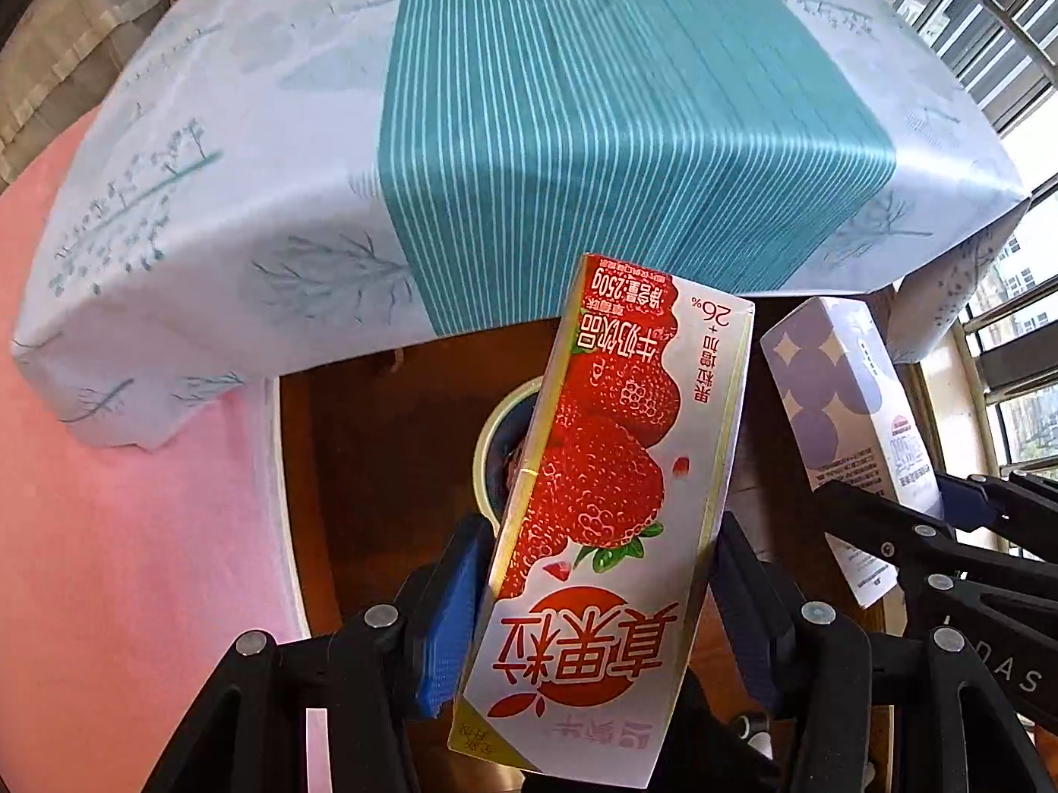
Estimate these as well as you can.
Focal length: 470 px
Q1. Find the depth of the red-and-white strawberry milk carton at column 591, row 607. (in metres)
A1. 0.103 m.

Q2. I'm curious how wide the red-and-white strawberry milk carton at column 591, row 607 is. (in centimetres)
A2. 5.1 cm.

